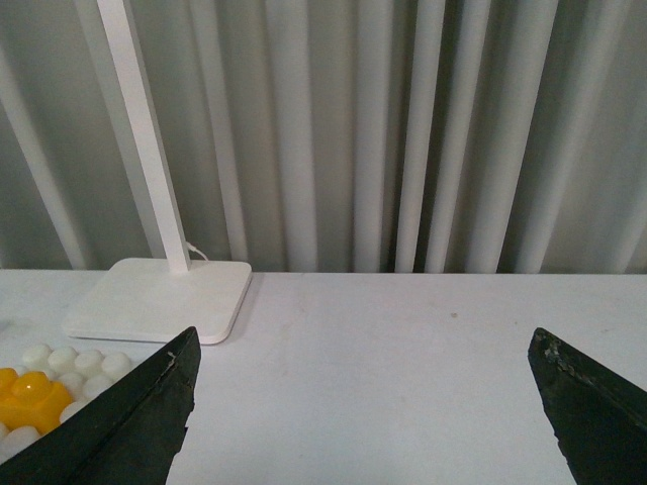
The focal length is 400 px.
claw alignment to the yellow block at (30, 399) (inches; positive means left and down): [10.3, 8.5]
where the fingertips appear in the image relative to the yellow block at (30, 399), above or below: above
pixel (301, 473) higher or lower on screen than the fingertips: lower
